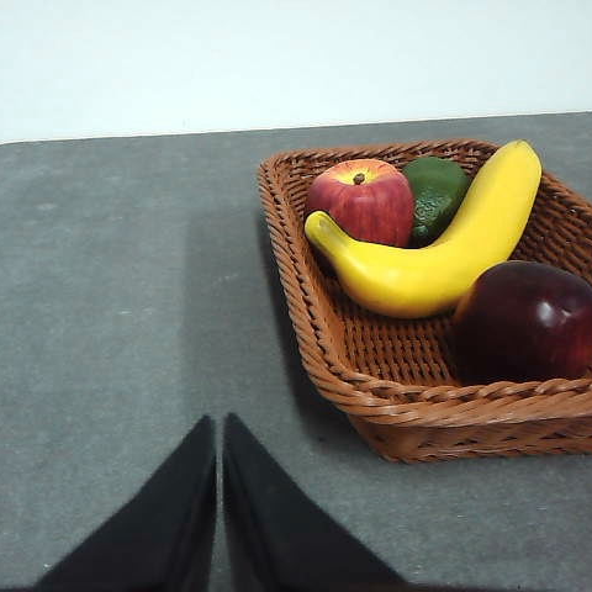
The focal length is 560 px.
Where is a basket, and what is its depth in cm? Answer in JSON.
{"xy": [385, 369], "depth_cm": 29.9}
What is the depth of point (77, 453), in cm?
26.9
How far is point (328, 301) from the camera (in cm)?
34.0
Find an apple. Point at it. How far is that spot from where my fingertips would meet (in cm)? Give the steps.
Where the fingertips would meet: at (224, 431), depth: about 12.3 cm
Apple: at (365, 194), depth: about 33.6 cm
Ahead = object depth - fingertip depth = 33.6 - 12.3 = 21.3 cm
Right of the fingertips: about 8.6 cm
Down from the fingertips: about -9.1 cm
Distance = sqrt(ahead^2 + right^2 + down^2) = sqrt(21.3^2 + 8.6^2 + (-9.1)^2) = 24.7 cm
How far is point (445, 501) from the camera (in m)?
0.239
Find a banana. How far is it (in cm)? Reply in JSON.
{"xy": [396, 283], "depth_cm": 30.0}
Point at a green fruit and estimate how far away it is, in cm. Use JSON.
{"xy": [439, 181], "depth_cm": 38.0}
